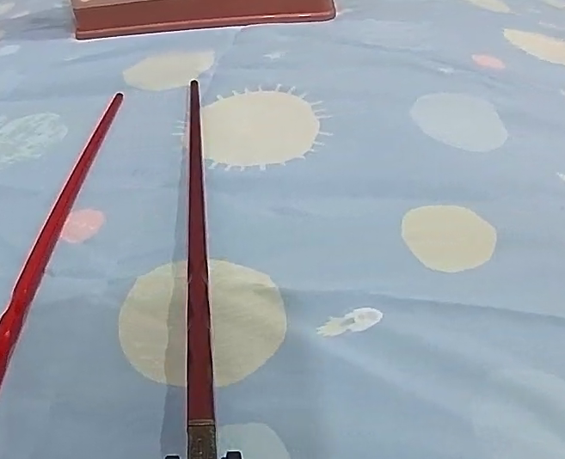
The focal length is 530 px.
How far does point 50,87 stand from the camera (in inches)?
11.62

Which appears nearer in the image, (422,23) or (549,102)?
(549,102)

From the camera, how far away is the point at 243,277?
0.18 metres

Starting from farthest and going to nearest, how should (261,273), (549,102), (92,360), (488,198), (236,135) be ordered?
1. (549,102)
2. (236,135)
3. (488,198)
4. (261,273)
5. (92,360)

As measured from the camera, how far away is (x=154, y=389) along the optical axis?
0.14 meters

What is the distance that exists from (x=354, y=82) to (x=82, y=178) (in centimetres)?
14.4

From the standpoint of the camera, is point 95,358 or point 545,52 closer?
point 95,358

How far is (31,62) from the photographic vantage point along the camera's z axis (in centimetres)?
33.1

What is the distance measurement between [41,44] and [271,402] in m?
0.34

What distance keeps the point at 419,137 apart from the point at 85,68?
0.671 feet

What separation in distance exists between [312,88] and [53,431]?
7.94 inches

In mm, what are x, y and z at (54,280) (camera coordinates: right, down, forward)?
(-81, 16, 177)

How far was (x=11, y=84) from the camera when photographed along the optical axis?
30.7 centimetres

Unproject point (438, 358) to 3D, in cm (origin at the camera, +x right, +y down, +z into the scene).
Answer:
(4.7, 3.7, 15.1)

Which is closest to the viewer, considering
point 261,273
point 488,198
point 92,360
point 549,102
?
point 92,360

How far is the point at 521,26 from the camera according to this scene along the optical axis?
14.22 inches

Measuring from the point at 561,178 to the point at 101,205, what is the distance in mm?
197

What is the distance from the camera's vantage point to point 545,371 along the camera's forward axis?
0.15 meters

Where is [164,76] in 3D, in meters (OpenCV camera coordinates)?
(-0.063, -0.088, 0.287)

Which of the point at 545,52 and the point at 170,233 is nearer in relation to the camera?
the point at 170,233

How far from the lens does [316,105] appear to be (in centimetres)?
25.3

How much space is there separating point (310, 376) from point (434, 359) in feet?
0.12

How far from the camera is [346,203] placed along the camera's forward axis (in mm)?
202
